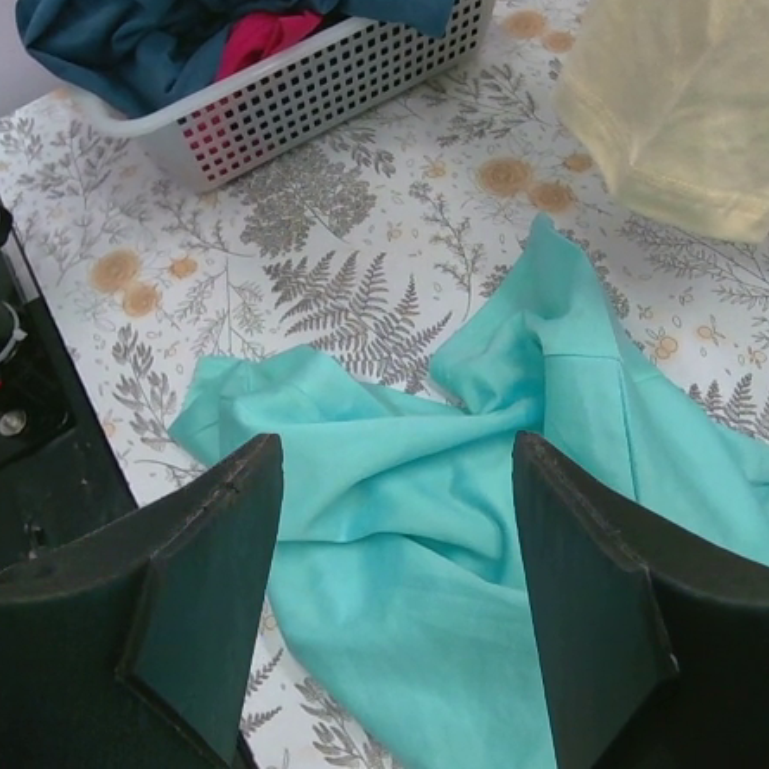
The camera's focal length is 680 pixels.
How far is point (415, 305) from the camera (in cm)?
46.1
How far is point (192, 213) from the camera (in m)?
0.535
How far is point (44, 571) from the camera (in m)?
0.075
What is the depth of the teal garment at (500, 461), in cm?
35.1
